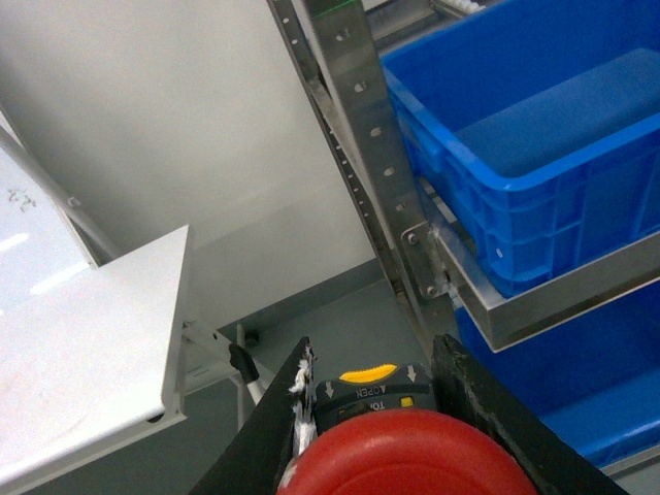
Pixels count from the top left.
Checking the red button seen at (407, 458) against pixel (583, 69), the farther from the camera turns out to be pixel (583, 69).
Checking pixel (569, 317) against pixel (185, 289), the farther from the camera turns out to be pixel (185, 289).
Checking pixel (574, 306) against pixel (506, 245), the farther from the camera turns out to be pixel (574, 306).
